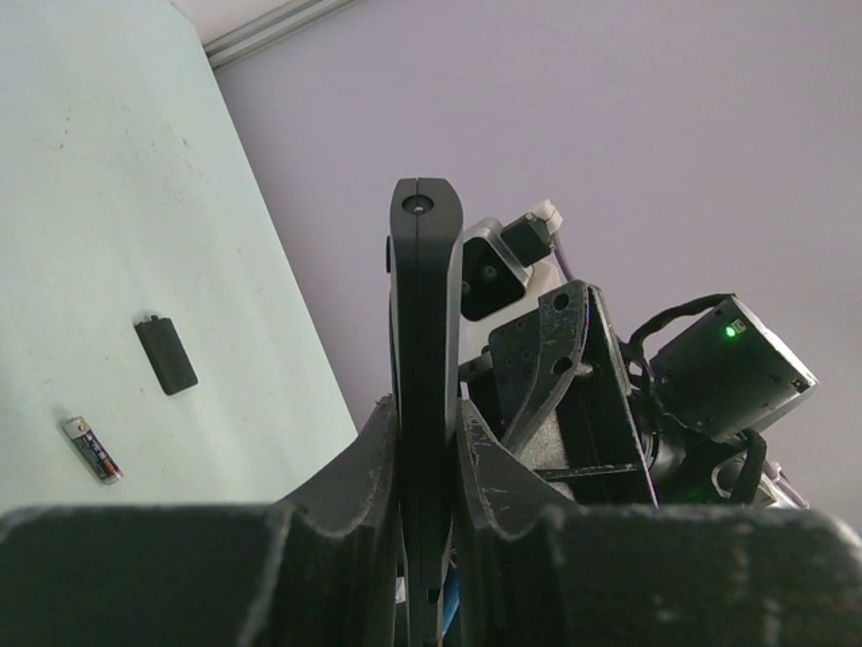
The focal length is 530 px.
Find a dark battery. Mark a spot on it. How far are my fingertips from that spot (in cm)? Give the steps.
Where the fingertips would meet: at (429, 390), depth ≈ 14.9 cm
Dark battery: at (76, 427), depth ≈ 28.2 cm
Ahead = object depth - fingertip depth = 28.2 - 14.9 = 13.3 cm
Right of the fingertips ≈ -19.3 cm
Down from the fingertips ≈ 3.6 cm
Distance = √(ahead² + right² + down²) = √(13.3² + (-19.3)² + 3.6²) = 23.7 cm
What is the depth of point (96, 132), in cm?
41.0
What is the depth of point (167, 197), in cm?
47.9
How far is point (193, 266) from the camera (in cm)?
47.9
